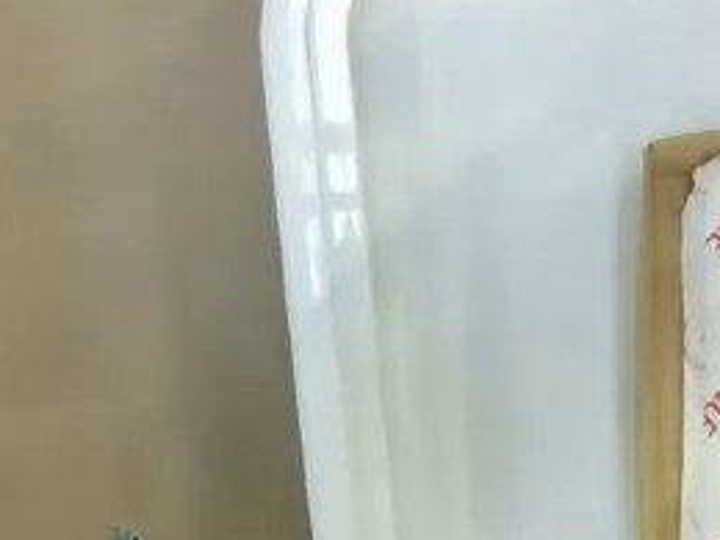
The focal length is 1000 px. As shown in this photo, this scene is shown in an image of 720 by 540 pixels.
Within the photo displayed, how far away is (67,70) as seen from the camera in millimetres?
242

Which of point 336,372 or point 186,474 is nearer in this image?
point 336,372

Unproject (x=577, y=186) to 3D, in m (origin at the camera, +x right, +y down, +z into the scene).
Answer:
(0.052, -0.020, 0.237)

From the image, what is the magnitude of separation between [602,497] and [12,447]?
156mm

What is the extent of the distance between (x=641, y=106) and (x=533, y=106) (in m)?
0.026

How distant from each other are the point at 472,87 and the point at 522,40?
0.053 feet

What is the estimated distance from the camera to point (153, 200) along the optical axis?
246 millimetres

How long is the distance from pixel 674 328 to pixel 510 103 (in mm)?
68

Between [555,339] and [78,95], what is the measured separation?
0.133 metres

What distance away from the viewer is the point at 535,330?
0.242m

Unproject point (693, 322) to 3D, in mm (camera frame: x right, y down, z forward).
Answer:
(83, 13, 242)

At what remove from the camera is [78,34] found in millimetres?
241

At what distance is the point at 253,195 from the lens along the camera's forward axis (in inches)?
9.65

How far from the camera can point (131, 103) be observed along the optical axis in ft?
0.798

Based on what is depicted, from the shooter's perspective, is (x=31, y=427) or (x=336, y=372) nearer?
(x=336, y=372)

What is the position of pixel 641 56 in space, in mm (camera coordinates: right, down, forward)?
(67, -51, 231)

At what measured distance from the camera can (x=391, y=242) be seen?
239 millimetres

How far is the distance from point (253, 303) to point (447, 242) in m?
0.050

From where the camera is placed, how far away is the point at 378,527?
0.758 ft

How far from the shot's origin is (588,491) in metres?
0.248

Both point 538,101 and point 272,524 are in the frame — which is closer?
point 538,101
